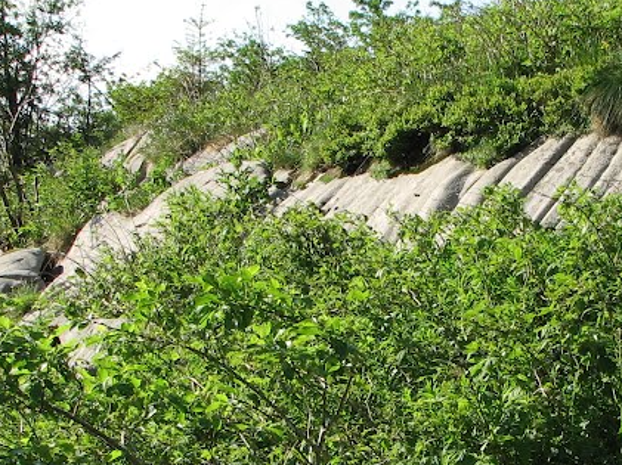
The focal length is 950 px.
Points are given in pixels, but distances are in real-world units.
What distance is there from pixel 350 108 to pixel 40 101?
12581 millimetres

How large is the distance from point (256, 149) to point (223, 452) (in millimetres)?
8343

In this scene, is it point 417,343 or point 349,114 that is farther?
point 349,114

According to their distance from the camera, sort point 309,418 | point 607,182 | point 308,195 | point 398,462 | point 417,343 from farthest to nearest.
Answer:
point 308,195 → point 607,182 → point 417,343 → point 398,462 → point 309,418

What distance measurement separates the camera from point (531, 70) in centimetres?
977

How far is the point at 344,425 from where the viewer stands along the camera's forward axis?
4578mm

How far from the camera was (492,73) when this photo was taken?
997 cm

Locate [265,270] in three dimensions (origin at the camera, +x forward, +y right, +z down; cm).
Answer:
(646, -30, 26)

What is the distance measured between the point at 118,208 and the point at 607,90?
800cm

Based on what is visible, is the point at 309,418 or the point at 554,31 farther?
the point at 554,31

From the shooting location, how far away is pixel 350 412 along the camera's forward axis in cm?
481

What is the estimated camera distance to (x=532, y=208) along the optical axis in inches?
318

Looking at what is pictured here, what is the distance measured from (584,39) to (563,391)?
18.3 ft

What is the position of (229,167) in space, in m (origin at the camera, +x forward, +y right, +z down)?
(13.44, -1.12, -0.91)

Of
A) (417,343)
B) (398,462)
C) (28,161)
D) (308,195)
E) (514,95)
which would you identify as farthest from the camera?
(28,161)

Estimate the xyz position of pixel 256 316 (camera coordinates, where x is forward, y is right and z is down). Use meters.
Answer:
(3.23, -0.18, 0.29)

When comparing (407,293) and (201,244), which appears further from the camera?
(201,244)

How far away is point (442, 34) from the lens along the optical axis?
36.8ft

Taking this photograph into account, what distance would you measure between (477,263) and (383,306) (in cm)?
62

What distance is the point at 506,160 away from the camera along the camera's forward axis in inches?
355

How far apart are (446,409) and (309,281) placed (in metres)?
2.58

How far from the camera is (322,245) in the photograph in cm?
769

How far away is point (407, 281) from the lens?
5.57 meters
